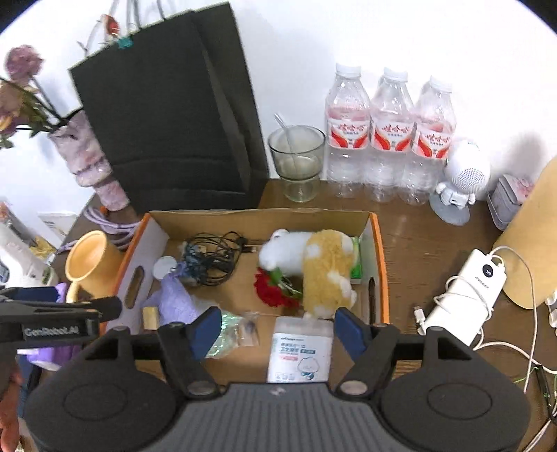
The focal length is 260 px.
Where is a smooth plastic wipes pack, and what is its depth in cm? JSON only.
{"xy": [301, 351], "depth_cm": 24.8}
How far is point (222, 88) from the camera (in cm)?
24.7
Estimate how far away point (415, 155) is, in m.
0.317
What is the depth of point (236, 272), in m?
0.361
